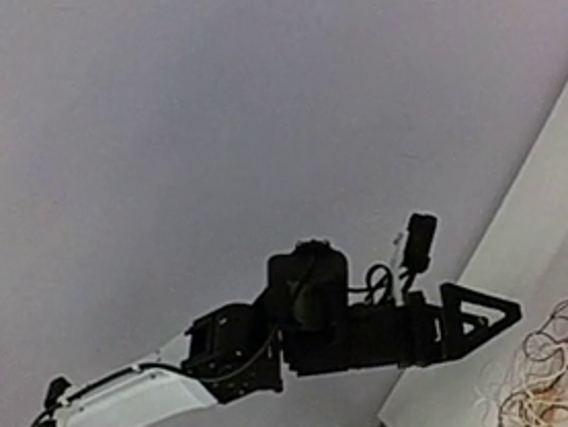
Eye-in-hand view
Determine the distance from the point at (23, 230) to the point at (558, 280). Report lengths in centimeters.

65.1 centimetres

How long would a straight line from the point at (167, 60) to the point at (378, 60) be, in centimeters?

28.2 centimetres

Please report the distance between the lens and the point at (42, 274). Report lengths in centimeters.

83.9 centimetres

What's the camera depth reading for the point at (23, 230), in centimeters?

82.6 centimetres

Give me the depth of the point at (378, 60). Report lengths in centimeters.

92.7 centimetres

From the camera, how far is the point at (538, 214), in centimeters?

90.1 centimetres

